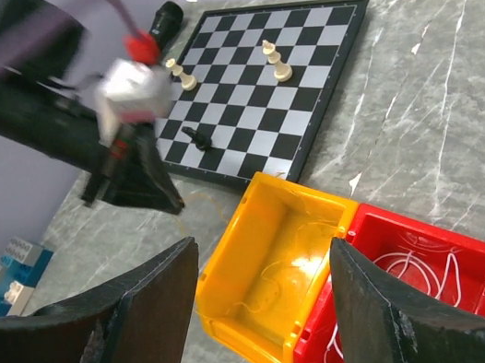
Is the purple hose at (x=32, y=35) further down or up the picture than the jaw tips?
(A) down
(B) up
(B) up

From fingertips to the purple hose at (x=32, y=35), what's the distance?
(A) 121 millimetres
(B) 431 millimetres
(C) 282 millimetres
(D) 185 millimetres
(C) 282 millimetres

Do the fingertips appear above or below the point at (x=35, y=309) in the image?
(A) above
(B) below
(A) above

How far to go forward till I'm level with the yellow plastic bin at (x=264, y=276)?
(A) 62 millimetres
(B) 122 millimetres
(B) 122 millimetres

